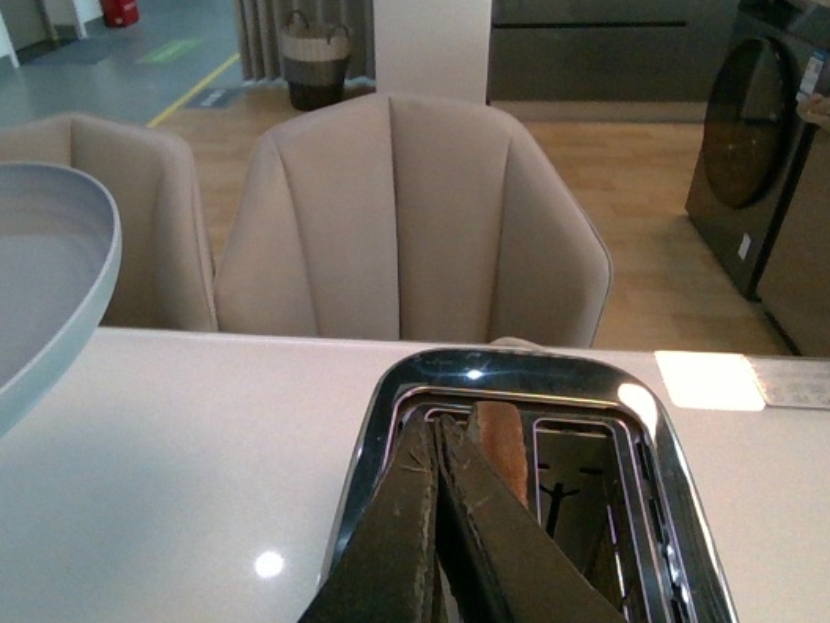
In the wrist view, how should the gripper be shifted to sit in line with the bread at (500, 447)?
Right: 3.7 centimeters; down: 9.6 centimeters.
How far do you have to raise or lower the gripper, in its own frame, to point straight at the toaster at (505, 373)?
Down: 13.3 centimeters.
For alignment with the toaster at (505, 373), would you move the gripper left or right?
Right.
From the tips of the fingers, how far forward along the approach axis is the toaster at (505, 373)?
About 19.1 centimeters.
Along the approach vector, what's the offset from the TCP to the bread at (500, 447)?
About 9.8 centimeters.
